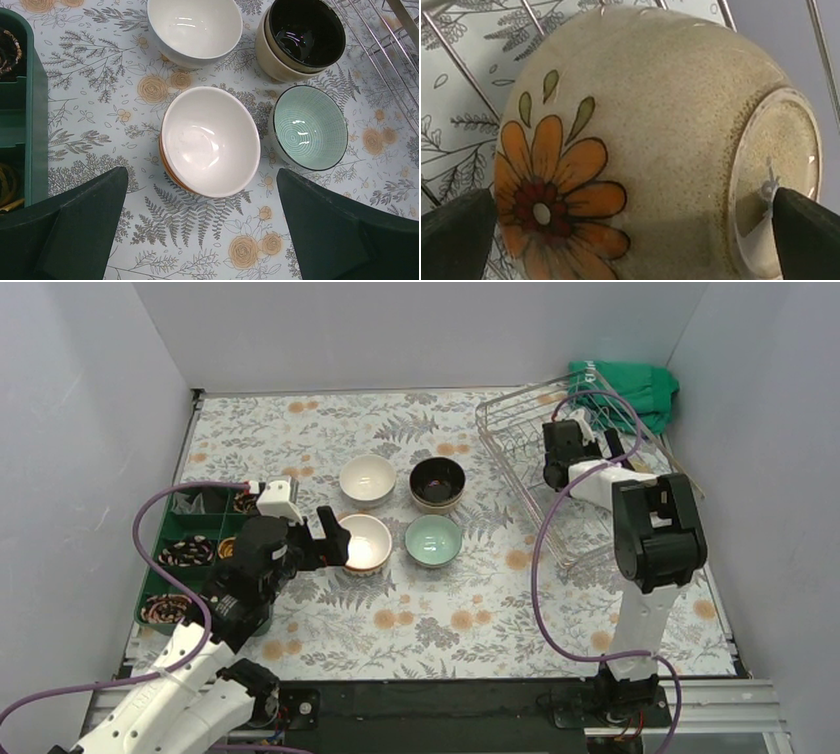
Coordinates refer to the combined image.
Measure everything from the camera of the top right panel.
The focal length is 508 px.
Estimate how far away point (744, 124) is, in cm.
12.6
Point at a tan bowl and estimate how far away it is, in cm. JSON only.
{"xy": [647, 169], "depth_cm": 12.0}
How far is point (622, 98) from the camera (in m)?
0.12
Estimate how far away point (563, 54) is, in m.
0.14
